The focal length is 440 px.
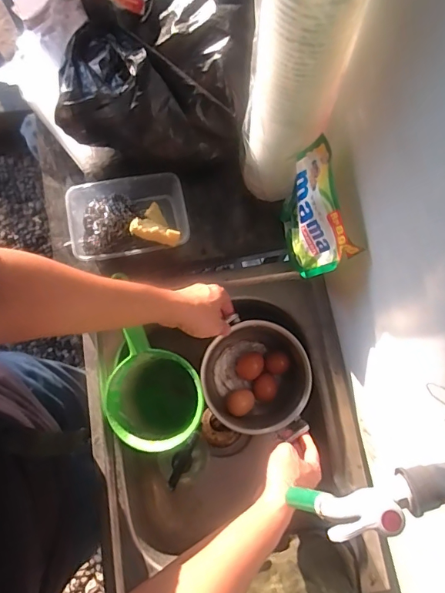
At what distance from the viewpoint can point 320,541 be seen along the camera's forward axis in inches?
24.91

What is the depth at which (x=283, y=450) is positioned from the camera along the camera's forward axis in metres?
0.565

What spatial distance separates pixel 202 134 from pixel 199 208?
116 mm

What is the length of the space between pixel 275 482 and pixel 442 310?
0.953ft

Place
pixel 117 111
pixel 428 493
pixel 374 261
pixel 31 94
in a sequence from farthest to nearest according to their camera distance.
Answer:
pixel 31 94 → pixel 117 111 → pixel 374 261 → pixel 428 493

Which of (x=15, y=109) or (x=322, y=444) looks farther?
(x=15, y=109)

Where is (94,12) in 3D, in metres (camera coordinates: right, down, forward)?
(-0.188, -0.416, 0.646)

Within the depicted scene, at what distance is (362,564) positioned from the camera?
2.012ft

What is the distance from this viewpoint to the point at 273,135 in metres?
0.542

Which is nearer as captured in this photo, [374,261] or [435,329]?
[435,329]

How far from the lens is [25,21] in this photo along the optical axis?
768mm

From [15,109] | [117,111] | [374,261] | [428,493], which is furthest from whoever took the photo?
[15,109]

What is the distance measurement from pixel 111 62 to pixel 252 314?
0.441 meters

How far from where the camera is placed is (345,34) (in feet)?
1.290

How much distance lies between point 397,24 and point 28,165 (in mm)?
1346

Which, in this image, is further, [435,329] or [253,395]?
[253,395]

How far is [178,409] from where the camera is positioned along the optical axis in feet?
2.711

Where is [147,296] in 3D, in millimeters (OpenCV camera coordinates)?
(-82, 0, 480)

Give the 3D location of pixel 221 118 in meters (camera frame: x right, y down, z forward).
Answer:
(-0.002, -0.256, 0.636)

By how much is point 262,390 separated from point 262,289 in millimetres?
185

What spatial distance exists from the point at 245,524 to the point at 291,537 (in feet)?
0.830

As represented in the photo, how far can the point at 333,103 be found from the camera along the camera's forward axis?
1.586ft

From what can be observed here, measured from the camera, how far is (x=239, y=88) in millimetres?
619
